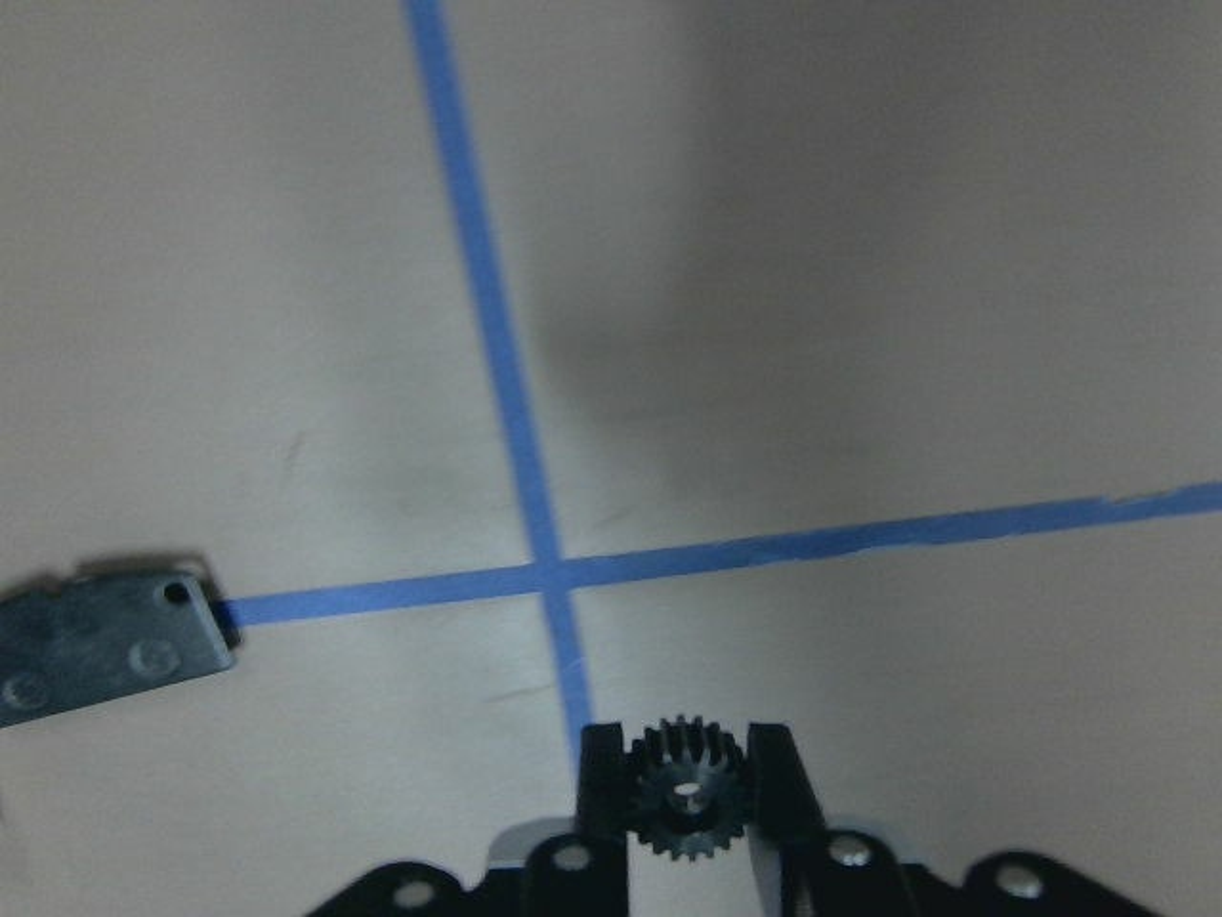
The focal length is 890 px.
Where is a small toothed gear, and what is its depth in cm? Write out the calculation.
Location: (690, 791)
Edge pixels: (634, 788), (745, 788)
Size in the image = 745 − 634 = 111 px
True size ≈ 1.7 cm
Distance = focal length × true size / size in the image = 890 × 1.7 / 111 = 13.6 cm
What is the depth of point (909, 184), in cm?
25.2
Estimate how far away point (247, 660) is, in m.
0.291
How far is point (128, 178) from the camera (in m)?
0.248
